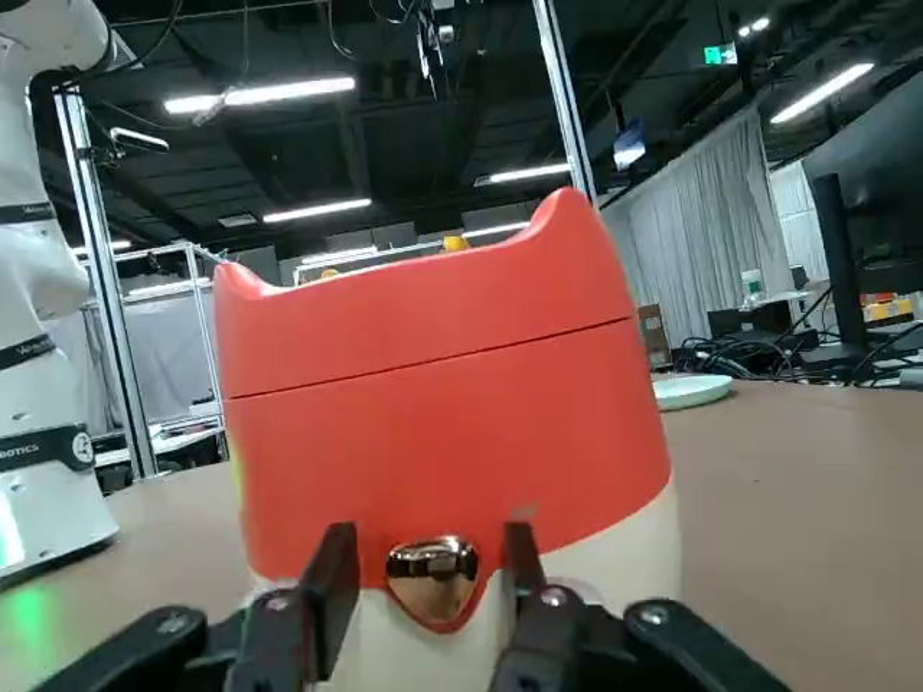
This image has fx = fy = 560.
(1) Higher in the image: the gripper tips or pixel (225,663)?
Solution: the gripper tips
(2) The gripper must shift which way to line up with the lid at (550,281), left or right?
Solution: right
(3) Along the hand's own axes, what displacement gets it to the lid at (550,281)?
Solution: right 35 millimeters, up 73 millimeters and forward 22 millimeters
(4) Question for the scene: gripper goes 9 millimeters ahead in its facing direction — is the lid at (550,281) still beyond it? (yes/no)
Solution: yes
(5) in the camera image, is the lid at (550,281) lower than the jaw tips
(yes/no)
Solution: no
